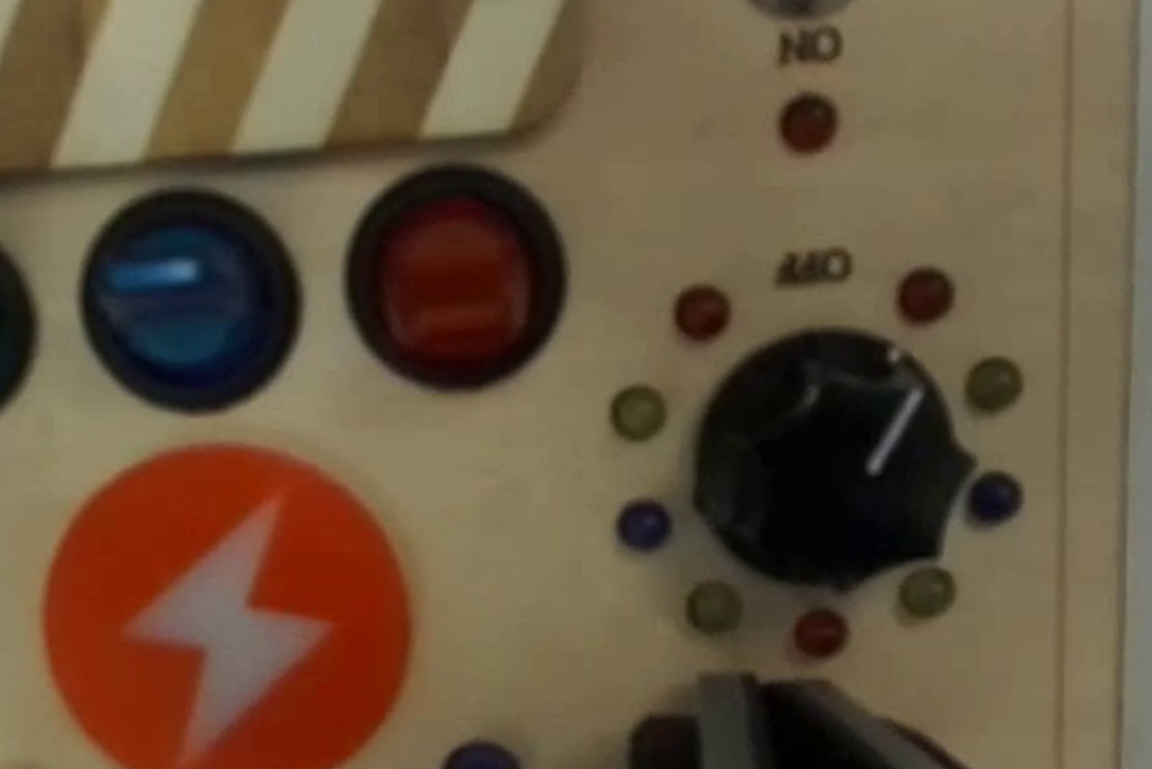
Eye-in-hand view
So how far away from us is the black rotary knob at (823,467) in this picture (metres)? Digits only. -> 0.146
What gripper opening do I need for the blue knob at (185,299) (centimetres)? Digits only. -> 2.2
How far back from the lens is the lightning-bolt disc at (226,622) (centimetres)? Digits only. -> 16.6
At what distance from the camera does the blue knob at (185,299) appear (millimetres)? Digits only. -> 154
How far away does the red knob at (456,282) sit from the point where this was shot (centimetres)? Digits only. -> 15.4
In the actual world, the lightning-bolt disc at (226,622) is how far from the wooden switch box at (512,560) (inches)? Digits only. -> 1.3
